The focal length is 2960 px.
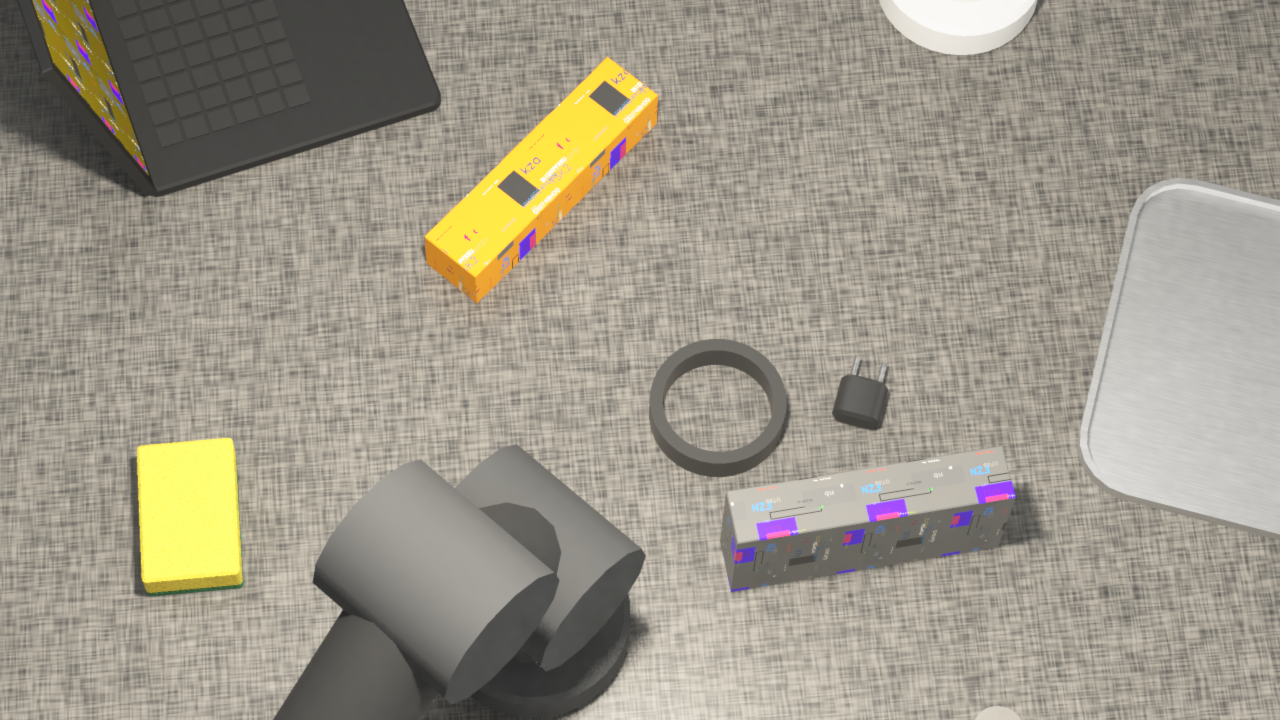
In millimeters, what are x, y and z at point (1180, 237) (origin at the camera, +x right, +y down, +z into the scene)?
(384, -87, 2102)

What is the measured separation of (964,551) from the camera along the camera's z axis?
6.552 feet

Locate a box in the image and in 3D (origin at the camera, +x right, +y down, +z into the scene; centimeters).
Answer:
(865, 518), at (14.6, 10.3, 191.3)

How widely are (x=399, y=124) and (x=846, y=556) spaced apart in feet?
1.522

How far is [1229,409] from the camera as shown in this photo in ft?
6.711

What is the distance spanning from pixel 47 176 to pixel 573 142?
14.86 inches

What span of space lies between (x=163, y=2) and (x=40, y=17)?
8.90 inches

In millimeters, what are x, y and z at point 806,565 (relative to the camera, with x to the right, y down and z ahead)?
(111, 137, 1964)

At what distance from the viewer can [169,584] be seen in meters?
1.957

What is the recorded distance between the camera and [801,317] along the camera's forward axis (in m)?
2.072

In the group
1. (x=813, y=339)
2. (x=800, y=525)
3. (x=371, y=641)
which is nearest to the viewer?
(x=371, y=641)

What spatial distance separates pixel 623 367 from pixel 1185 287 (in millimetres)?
402

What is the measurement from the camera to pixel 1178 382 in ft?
6.737

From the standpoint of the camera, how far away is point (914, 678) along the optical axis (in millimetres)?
1961

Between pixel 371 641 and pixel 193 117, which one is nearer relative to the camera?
pixel 371 641

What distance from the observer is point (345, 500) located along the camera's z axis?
2007 mm

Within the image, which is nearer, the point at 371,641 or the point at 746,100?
the point at 371,641

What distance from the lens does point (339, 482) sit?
2.012 metres
